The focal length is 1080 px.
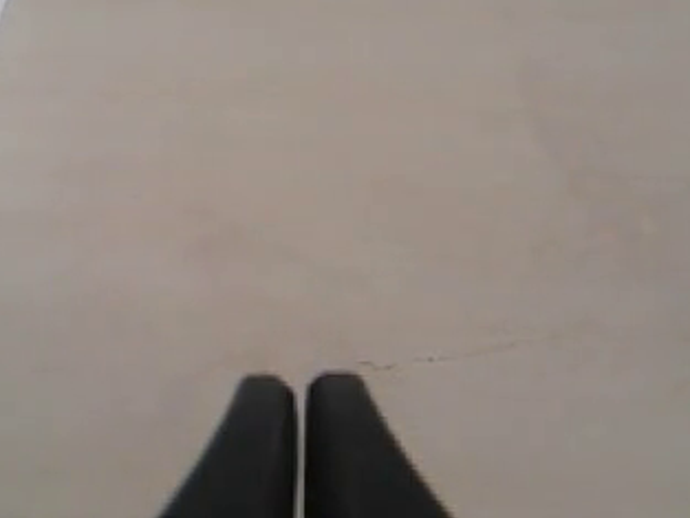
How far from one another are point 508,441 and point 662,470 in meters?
0.045

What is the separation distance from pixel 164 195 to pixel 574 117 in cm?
18.0

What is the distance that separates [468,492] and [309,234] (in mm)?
119

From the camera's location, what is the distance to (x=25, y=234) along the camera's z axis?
0.390m

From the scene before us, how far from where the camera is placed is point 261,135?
443 millimetres

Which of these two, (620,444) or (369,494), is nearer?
(369,494)

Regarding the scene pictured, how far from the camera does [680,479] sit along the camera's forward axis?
0.329 meters

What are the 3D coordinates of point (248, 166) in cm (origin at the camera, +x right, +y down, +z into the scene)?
(-3.8, -3.7, 42.7)

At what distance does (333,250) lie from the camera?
1.290 ft

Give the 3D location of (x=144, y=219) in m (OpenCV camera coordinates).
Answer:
(-0.074, -0.015, 0.400)

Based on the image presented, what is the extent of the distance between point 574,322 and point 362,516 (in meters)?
0.295

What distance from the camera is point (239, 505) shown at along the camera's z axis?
0.293 ft

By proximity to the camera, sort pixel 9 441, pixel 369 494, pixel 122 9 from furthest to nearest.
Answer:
pixel 122 9
pixel 9 441
pixel 369 494

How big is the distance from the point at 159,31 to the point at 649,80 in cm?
22.6

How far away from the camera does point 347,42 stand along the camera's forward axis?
0.501 m

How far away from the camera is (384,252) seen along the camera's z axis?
39.4cm

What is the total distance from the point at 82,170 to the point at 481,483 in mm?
197

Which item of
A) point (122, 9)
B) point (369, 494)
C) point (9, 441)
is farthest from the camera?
point (122, 9)

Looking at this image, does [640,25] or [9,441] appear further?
[640,25]

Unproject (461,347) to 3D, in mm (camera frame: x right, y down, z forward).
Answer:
(38, 29, 362)

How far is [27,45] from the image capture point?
48.4 cm

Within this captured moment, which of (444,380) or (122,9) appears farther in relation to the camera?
(122,9)

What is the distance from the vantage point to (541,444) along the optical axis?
0.334 m
